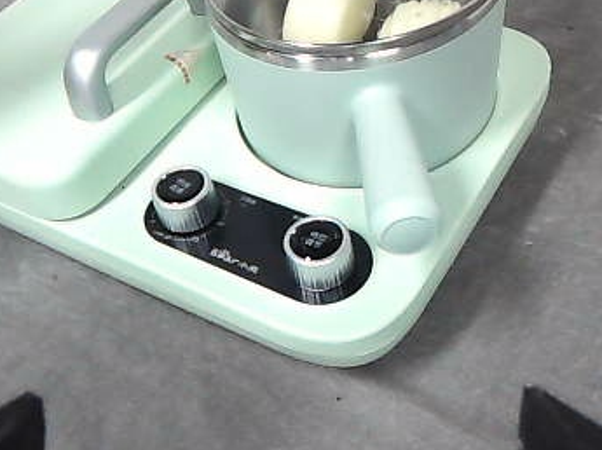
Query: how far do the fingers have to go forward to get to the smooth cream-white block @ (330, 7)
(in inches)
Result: About 13.1 in, forward only.
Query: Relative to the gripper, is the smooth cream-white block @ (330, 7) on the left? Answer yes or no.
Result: No
